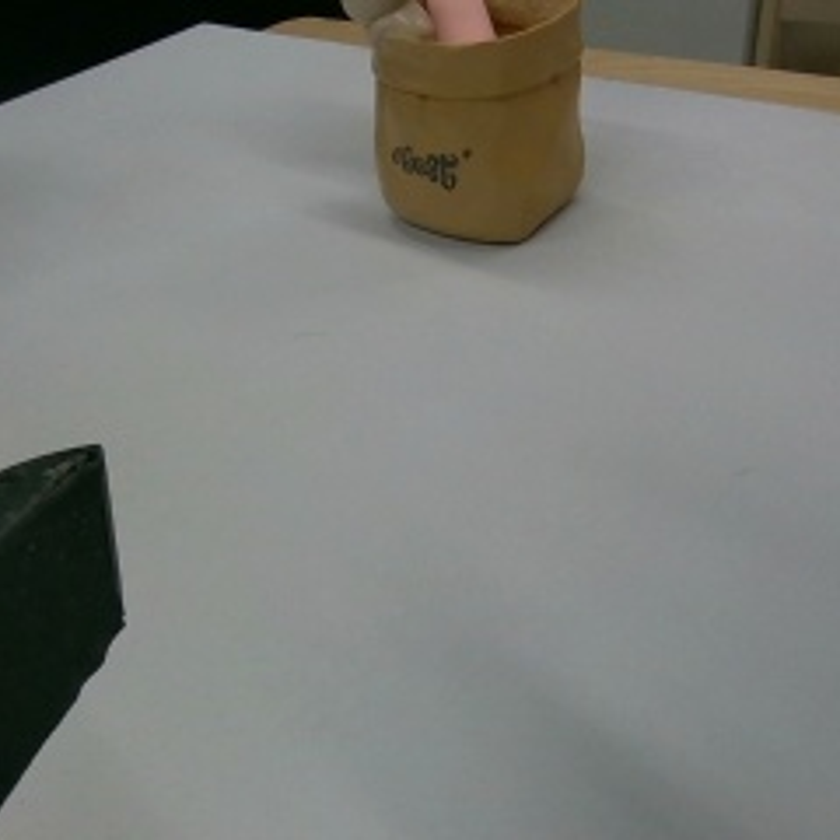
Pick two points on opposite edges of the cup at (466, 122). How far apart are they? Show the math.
Physical size ≈ 7.7 cm
Endpoints: (376, 122), (579, 122)
Size in the image = 579 - 376 = 203 px
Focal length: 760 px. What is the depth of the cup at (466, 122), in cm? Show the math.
Depth = focal length × physical size / size in the image = 760 × 7.7 / 203 = 28.8 cm
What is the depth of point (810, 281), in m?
0.250
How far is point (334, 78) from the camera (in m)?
0.487
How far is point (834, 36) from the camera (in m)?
1.510
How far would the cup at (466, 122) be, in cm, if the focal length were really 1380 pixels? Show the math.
Depth = focal length × physical size / size in the image = 1380 × 7.7 / 203 = 52.3 cm
